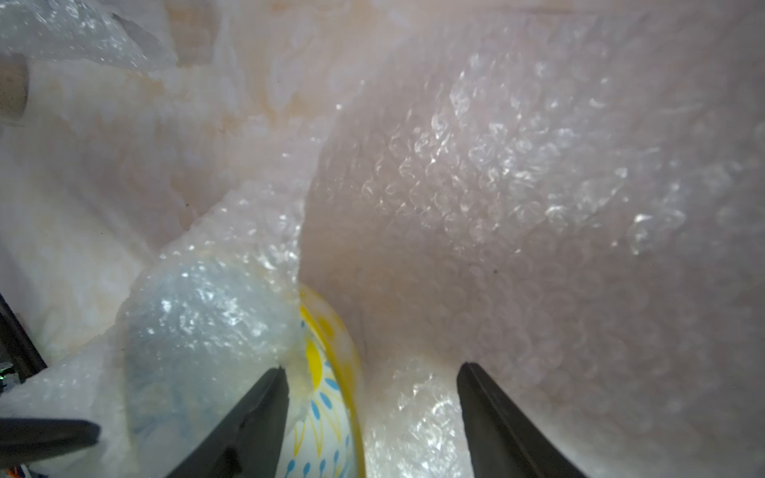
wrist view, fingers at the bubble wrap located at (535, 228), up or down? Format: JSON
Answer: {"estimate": "up"}
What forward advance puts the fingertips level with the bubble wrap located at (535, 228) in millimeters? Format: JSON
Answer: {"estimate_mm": 34}
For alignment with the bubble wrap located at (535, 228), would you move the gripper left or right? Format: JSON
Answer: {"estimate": "right"}
